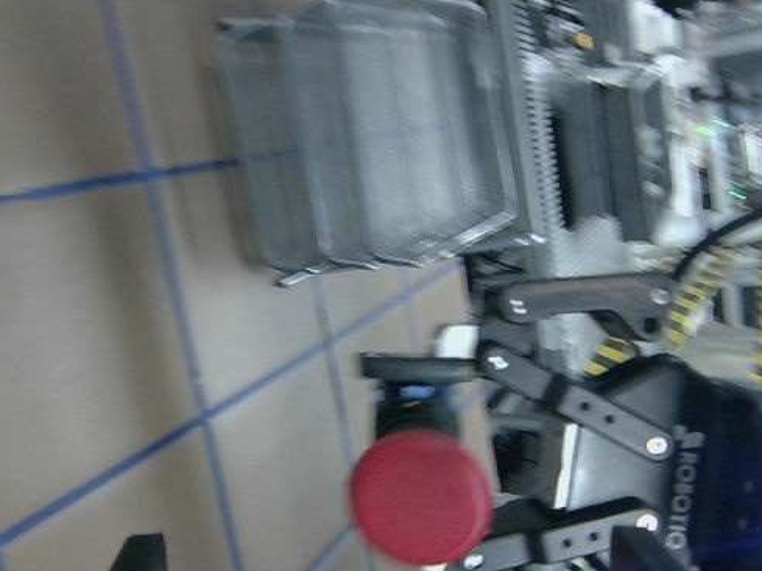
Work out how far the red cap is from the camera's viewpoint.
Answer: About 20.9 cm.
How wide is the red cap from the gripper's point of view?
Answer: About 4.0 cm.
